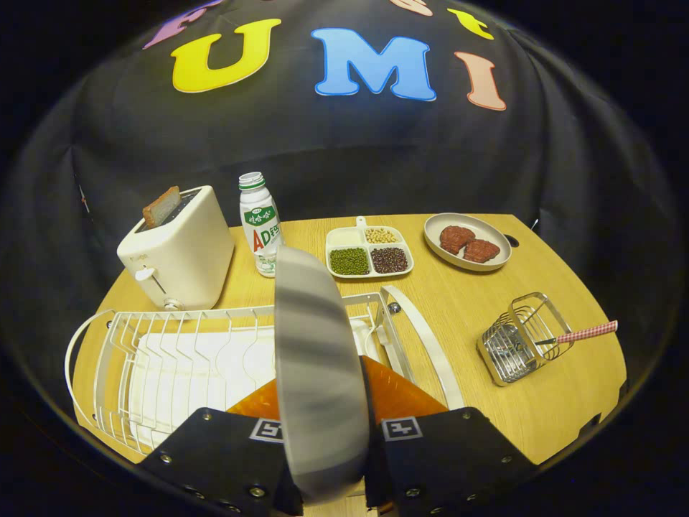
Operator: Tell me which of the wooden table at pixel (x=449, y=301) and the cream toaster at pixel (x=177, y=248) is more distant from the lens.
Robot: The wooden table
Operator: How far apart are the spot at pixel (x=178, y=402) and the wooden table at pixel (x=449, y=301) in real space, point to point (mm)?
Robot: 422 mm
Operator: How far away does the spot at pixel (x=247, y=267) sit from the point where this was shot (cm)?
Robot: 40.9 cm
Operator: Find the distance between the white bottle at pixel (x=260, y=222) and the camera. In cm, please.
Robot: 31.3 cm
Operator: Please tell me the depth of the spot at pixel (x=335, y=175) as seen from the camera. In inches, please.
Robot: 24.2 in
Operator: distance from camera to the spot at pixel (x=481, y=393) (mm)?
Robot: 199 mm
